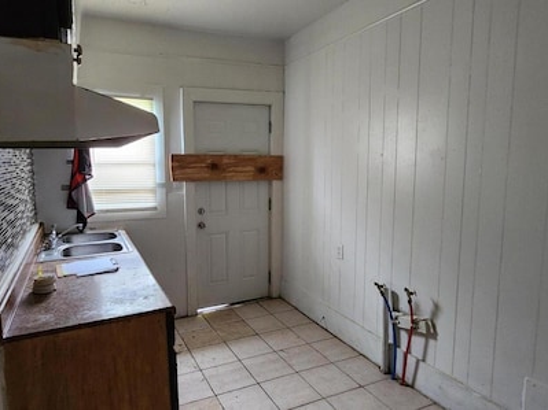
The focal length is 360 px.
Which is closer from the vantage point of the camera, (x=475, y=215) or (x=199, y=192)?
(x=475, y=215)

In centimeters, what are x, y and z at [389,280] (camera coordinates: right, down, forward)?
(77, 52, 260)

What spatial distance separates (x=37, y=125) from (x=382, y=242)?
2449 millimetres

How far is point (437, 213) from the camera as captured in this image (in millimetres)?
2261

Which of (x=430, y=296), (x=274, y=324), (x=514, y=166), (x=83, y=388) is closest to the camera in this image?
(x=83, y=388)

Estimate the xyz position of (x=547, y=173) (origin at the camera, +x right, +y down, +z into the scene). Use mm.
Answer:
(1197, -141, 1772)

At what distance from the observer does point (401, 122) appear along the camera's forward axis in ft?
7.95

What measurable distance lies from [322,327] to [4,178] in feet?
8.77

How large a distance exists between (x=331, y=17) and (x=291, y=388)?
9.09 feet

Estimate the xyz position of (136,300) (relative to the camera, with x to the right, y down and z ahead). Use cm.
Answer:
(-60, 42, 151)

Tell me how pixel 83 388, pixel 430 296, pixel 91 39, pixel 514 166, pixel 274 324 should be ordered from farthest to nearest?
pixel 274 324, pixel 91 39, pixel 430 296, pixel 514 166, pixel 83 388

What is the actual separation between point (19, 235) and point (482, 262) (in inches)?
99.8

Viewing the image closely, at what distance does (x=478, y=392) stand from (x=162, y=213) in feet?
8.47

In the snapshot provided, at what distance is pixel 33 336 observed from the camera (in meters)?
1.20

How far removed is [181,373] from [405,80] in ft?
8.01

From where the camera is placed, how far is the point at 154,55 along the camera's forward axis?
9.96 ft

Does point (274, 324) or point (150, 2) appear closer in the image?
point (150, 2)

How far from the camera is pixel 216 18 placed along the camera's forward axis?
9.67ft

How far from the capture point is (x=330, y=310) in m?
3.18

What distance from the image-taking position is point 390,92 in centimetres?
249

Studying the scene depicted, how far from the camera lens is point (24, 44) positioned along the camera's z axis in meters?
0.45

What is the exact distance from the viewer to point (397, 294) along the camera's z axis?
2540mm
